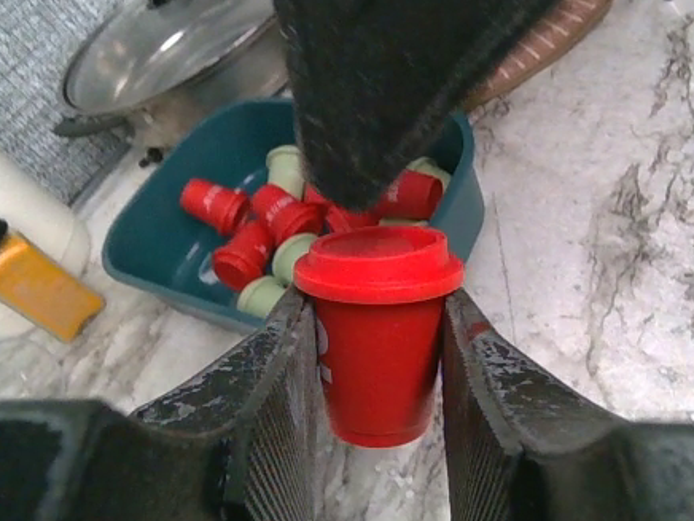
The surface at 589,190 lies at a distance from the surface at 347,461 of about 8.0 in.
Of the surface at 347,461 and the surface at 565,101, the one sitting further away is the surface at 565,101.
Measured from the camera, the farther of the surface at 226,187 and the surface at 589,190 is the surface at 226,187.
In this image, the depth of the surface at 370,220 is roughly 14.7 in.
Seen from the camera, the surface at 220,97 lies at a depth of 20.6 in.
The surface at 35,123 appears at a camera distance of 25.2 in.
